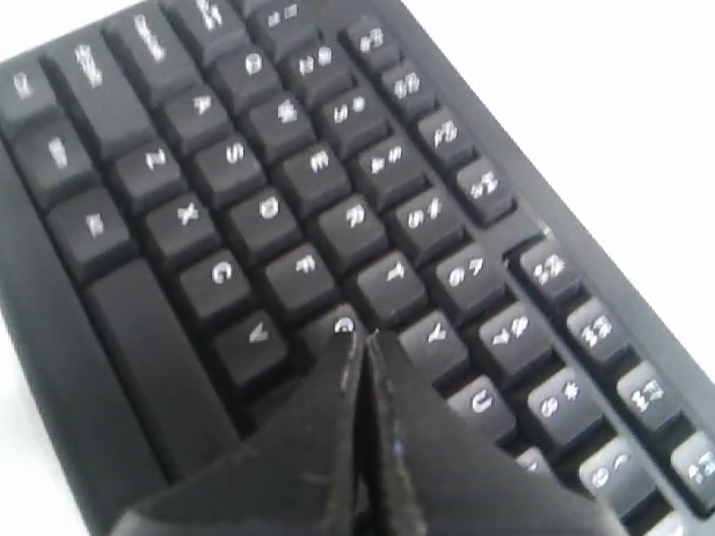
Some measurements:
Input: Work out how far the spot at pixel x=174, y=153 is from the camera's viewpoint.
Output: approx. 16.0 cm
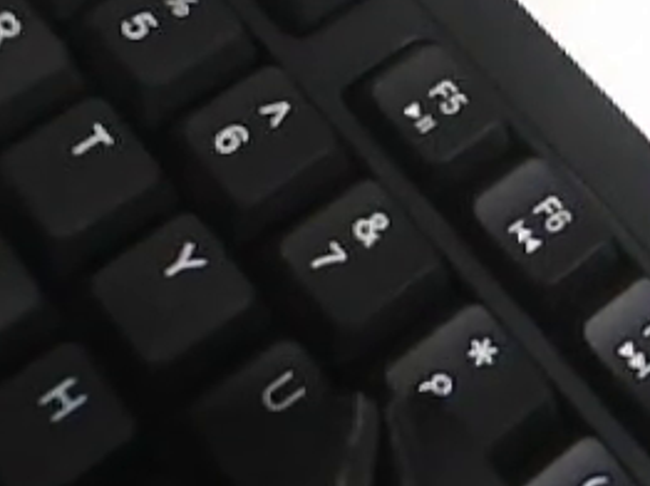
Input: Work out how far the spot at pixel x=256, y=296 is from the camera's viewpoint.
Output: approx. 13.7 cm
